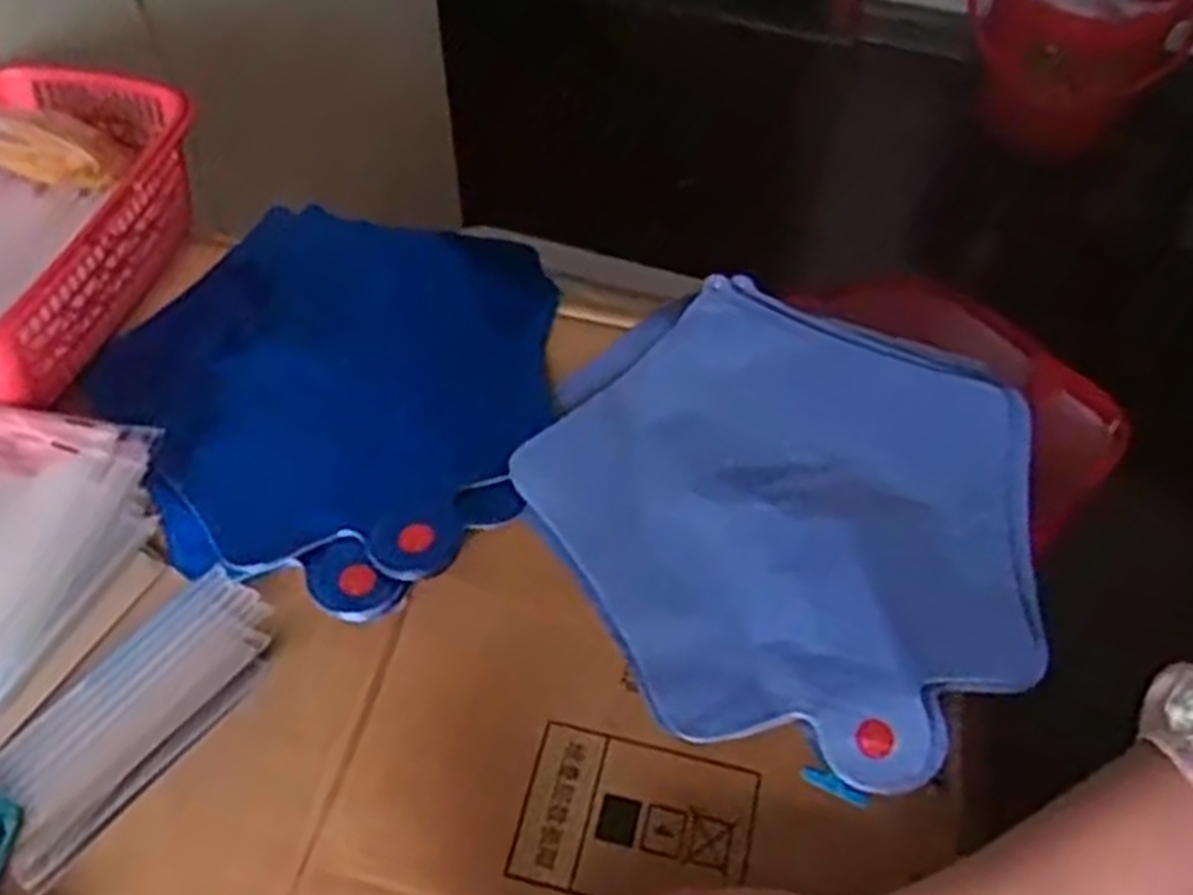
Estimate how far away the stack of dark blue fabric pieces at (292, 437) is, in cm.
55.6
